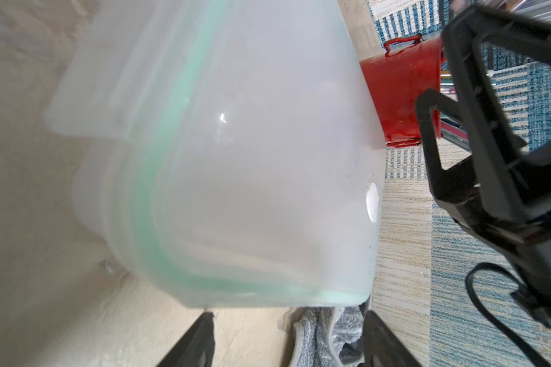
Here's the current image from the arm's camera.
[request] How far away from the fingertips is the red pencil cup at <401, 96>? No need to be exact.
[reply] 212 millimetres
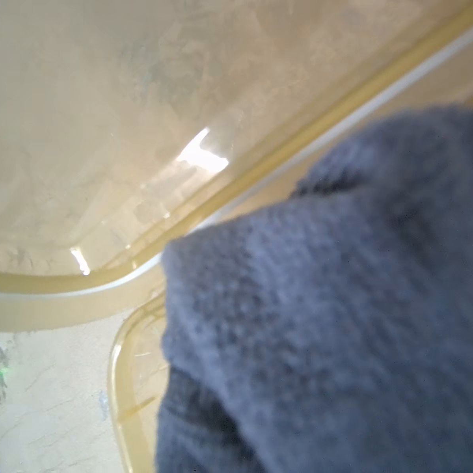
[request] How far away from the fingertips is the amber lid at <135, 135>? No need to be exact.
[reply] 157 millimetres
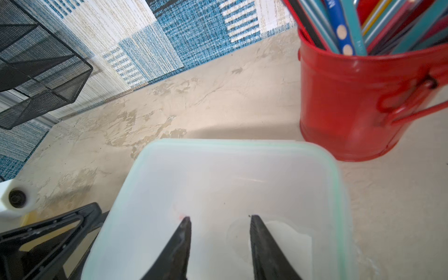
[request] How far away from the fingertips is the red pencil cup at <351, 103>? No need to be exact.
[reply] 115 millimetres
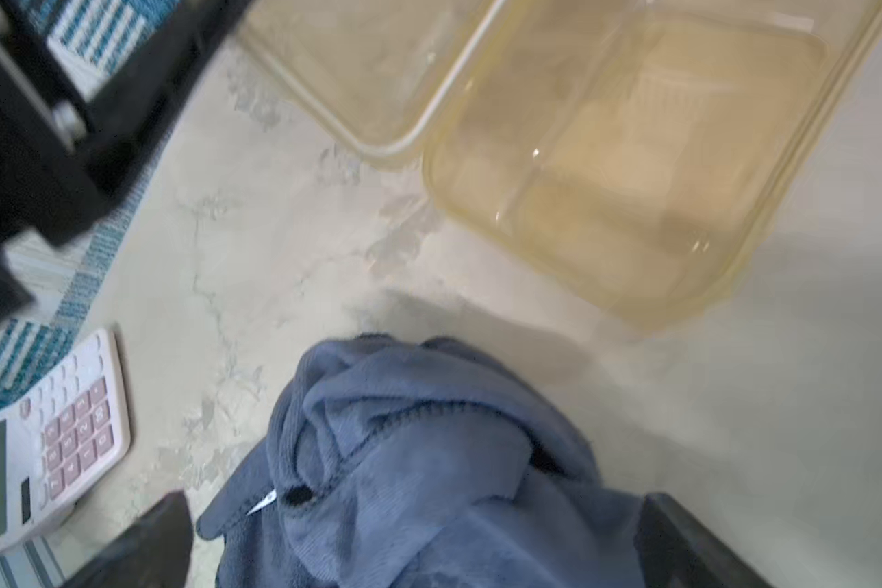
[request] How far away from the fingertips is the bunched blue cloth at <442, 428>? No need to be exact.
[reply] 68 millimetres
